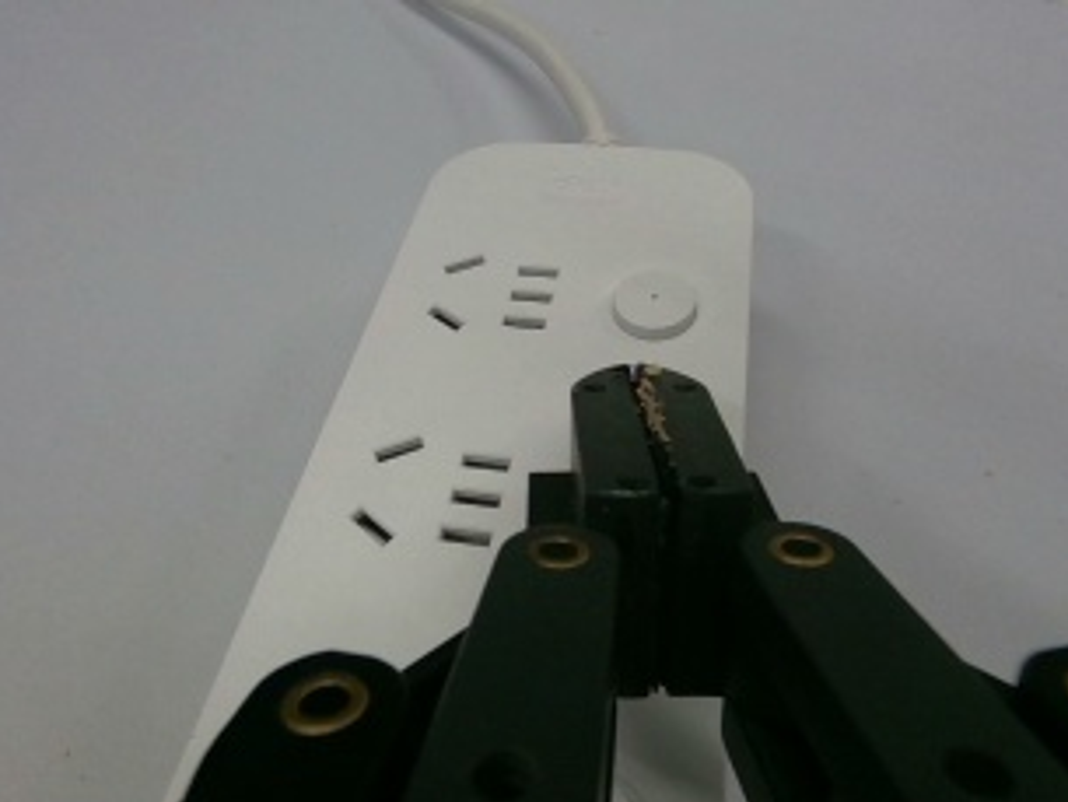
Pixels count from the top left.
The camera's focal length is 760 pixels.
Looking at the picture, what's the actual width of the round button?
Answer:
Around 1.4 centimeters
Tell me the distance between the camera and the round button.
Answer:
Around 13.4 centimeters
